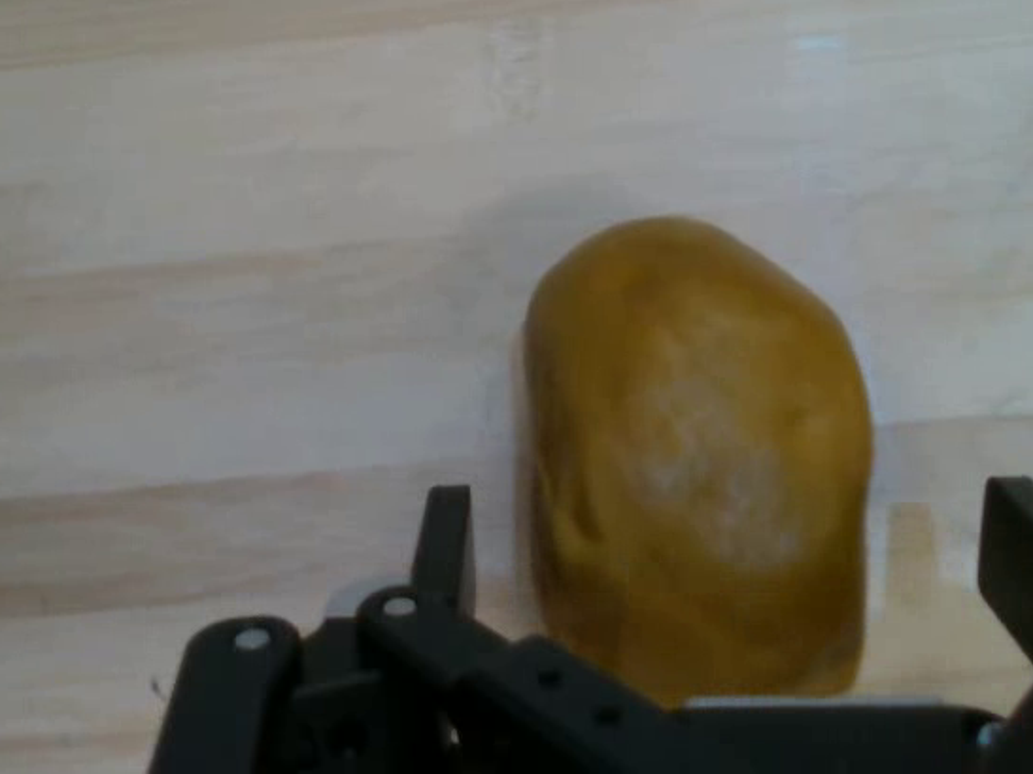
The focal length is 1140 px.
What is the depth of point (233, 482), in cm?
24.0
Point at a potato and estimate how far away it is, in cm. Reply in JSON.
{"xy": [697, 455], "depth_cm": 18.1}
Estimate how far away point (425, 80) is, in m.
0.254
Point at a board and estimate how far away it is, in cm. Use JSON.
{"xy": [187, 248], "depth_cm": 25.1}
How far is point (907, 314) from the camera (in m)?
0.235
